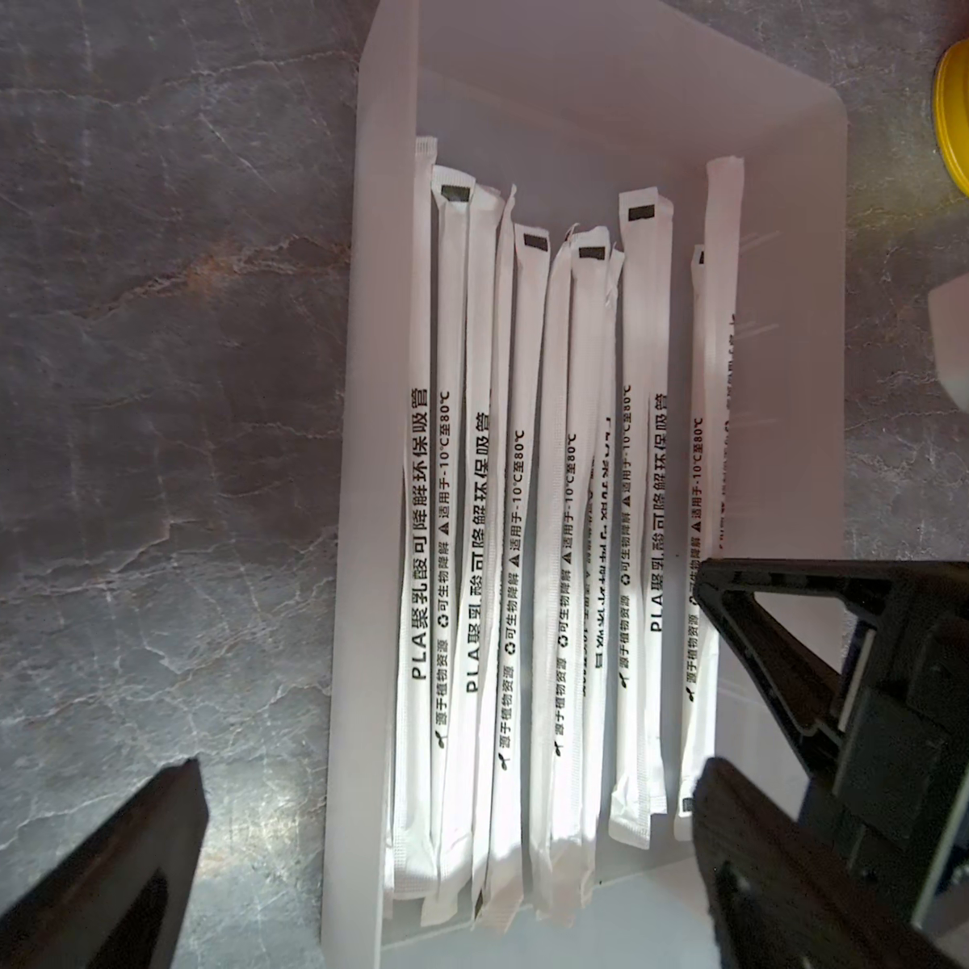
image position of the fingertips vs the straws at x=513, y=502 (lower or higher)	Lower.
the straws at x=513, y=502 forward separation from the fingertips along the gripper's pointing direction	111 millimetres.
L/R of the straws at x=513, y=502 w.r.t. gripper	Right.
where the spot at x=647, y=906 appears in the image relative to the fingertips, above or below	Below.
